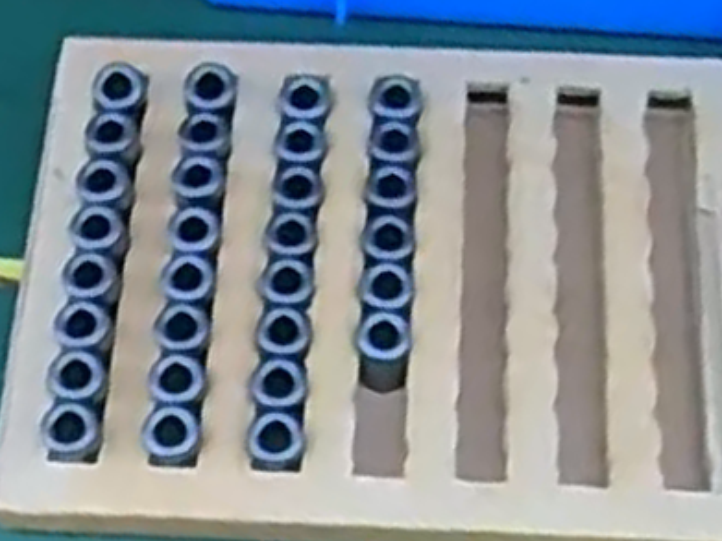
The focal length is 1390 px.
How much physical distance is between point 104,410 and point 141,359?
2.2 cm

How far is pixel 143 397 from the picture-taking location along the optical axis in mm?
433

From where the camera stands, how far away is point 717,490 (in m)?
0.417

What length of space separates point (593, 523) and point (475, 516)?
3.5 centimetres

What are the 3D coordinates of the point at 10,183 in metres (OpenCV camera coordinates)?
(-0.123, -0.030, 0.490)

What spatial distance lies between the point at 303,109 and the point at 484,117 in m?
0.063

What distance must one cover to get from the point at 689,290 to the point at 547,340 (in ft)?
0.187

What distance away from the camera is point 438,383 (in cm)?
42.9

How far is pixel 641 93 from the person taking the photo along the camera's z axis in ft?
1.572

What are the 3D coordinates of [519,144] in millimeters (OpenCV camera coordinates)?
(53, -42, 470)

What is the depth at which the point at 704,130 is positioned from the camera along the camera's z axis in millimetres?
469

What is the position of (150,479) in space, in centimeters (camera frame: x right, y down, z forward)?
(-6.4, 6.4, 42.2)

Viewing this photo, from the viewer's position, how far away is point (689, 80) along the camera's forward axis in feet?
1.573

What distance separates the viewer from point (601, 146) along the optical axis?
0.475 meters

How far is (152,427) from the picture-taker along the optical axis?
0.418 metres

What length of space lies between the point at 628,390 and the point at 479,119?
0.363 ft

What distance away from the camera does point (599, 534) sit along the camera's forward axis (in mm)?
412

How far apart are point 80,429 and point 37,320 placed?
0.043 m
